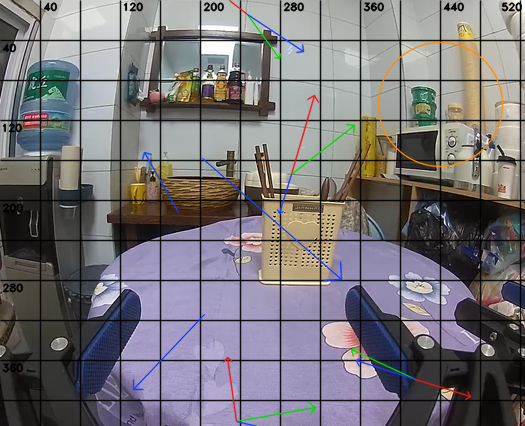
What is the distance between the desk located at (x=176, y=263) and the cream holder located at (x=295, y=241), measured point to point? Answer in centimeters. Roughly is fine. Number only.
25

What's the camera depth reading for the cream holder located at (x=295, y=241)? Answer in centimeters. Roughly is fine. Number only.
43

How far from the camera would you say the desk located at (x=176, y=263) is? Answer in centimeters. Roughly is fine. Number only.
50

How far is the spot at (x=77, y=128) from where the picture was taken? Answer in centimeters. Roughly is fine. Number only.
89

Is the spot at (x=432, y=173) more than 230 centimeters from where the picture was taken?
no

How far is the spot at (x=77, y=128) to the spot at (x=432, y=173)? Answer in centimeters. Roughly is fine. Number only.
161

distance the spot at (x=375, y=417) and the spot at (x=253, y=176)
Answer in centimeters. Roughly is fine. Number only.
95

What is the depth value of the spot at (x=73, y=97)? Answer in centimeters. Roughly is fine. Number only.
80

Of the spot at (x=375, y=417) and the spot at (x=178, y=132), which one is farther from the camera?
spot at (x=178, y=132)

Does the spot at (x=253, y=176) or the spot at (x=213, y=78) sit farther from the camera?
spot at (x=213, y=78)

